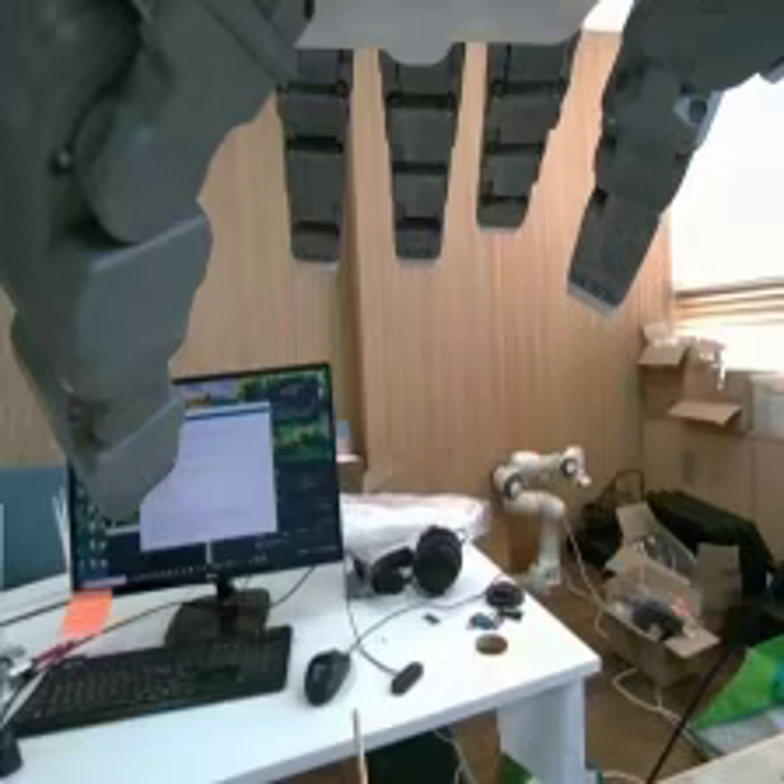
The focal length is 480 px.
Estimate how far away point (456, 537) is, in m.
1.074
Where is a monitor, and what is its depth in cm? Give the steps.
Location: (211, 481)
Edge pixels: (70, 503), (335, 484)
Size in pixels = √((335 - 70)² + (503 - 484)²) = 266 px
Actual size ≈ 53.1 cm
Depth = focal length × actual size / size in pixels = 480 × 53.1 / 266 = 95.8 cm
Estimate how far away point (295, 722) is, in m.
0.726
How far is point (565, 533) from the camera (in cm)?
315.0
